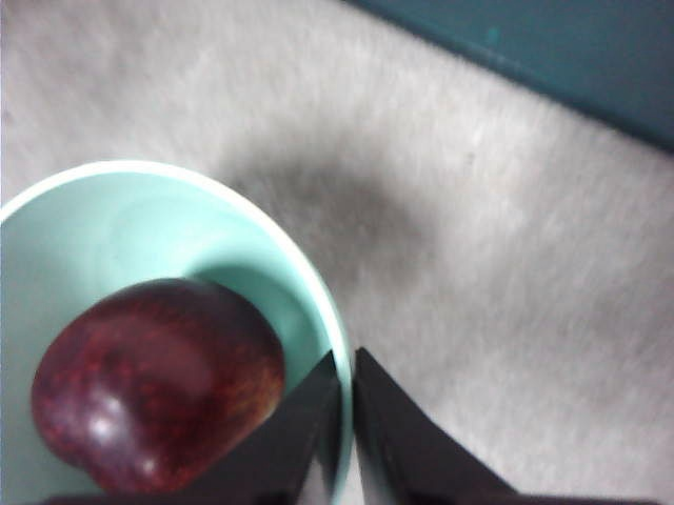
estimated 3D distance, point x=384, y=206 to point x=559, y=370 ... 79 mm
point x=479, y=206 distance to camera ... 162 mm
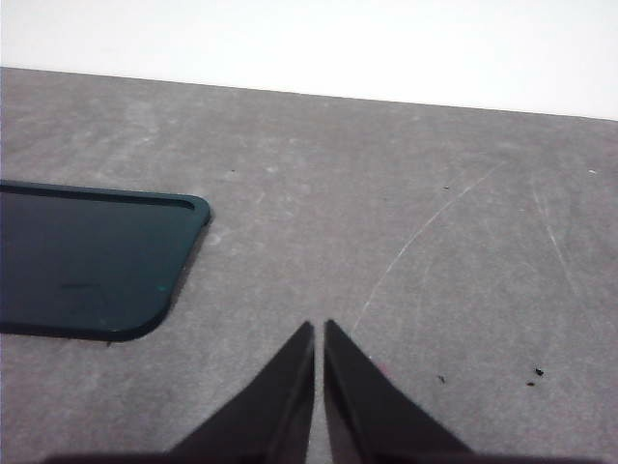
estimated 3D distance, point x=388, y=18 to point x=374, y=48 ... 44 mm
point x=374, y=48 distance to camera ... 646 mm
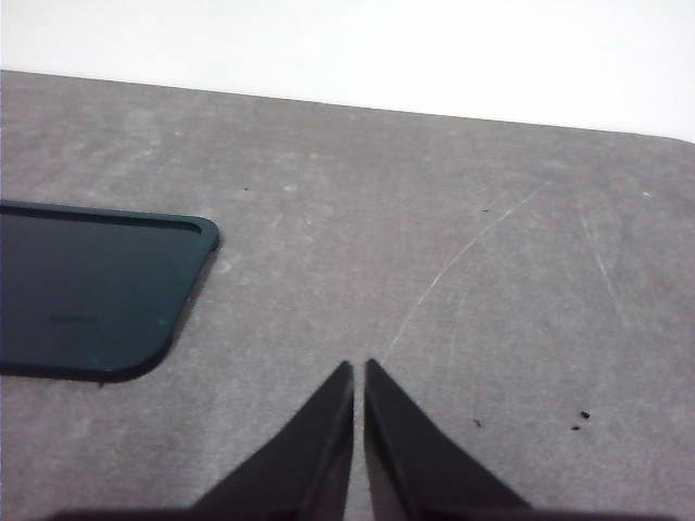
estimated 3D distance, point x=468, y=270 to point x=98, y=36 ... 584 mm
point x=468, y=270 distance to camera ... 374 mm
